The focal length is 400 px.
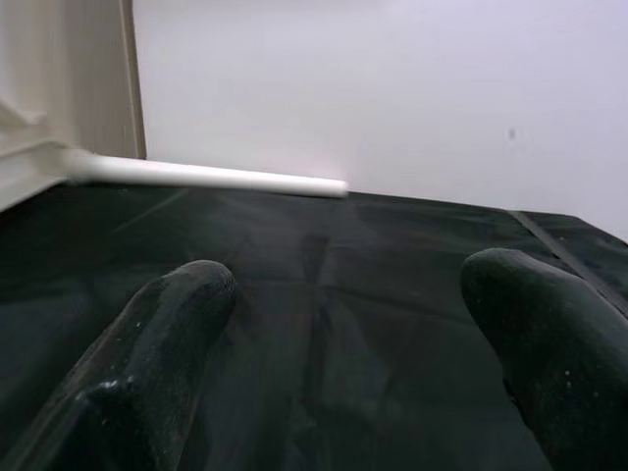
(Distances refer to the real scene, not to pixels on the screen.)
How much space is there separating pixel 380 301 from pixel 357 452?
166mm

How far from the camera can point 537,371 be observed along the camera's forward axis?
7.2 cm

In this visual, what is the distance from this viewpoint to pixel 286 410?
0.23 meters

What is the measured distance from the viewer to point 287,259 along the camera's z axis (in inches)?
16.35

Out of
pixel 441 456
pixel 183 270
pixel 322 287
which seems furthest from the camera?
pixel 322 287

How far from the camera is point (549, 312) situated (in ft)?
0.23

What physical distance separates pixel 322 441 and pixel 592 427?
175mm

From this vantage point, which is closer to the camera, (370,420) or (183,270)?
(183,270)

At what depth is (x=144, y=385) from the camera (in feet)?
0.20

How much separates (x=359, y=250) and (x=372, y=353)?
0.19 m

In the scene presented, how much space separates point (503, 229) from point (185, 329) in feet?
1.97

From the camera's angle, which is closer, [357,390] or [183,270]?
[183,270]

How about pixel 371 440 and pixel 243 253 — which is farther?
pixel 243 253

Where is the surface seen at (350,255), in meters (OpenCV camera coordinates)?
(0.042, 0.028, 0.450)

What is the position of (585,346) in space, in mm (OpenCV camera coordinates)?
(43, 18, 63)

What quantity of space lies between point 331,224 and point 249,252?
0.15 m

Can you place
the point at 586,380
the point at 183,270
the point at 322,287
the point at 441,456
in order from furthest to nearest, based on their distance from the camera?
the point at 322,287 → the point at 441,456 → the point at 183,270 → the point at 586,380

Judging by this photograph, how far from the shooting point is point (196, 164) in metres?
0.64

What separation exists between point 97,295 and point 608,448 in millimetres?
311

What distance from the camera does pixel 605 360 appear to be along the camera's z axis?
6.0 cm

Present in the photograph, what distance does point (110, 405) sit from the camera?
0.190ft

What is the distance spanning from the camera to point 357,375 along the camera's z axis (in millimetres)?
264

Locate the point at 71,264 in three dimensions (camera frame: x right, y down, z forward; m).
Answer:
(-0.204, 0.029, 0.333)
